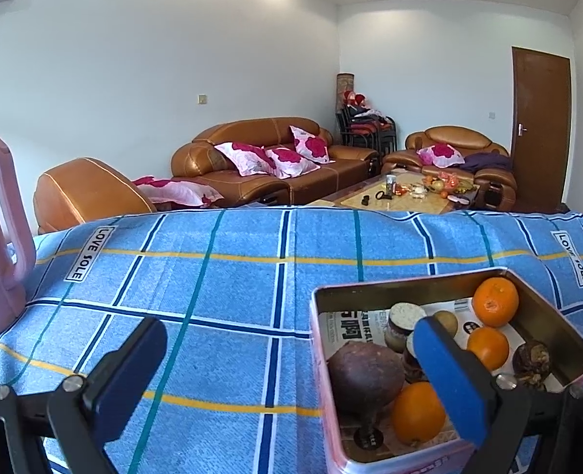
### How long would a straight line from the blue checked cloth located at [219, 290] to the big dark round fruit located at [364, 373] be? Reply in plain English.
The straight-line distance between the blue checked cloth located at [219, 290] and the big dark round fruit located at [364, 373] is 17.1 centimeters.

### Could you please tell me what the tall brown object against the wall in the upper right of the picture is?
It is a closed door.

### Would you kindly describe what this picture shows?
A black gripper is over a table covered with a blue checked cloth, with an open box of orange and dark round items on the right and brown sofas around a low table in the background.

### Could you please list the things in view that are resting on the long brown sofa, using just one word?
Cushions

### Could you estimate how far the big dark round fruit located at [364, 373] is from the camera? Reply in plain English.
From the lens, the big dark round fruit located at [364, 373] is about 15.0 centimeters away.

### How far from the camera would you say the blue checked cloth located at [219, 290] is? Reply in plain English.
Along the camera's viewing axis, the blue checked cloth located at [219, 290] is 27.8 centimeters out.

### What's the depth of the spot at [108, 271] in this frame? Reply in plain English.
The spot at [108, 271] has a depth from the camera of 28.5 centimeters.

